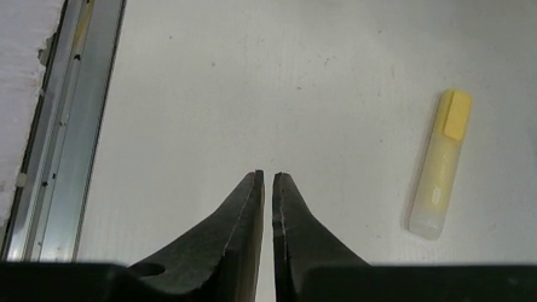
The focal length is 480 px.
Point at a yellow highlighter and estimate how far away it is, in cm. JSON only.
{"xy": [439, 163], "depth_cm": 33.6}
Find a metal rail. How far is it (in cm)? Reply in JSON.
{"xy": [84, 53], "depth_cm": 34.1}
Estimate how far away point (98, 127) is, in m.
0.318
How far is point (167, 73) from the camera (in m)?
0.340
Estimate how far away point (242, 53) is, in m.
0.357
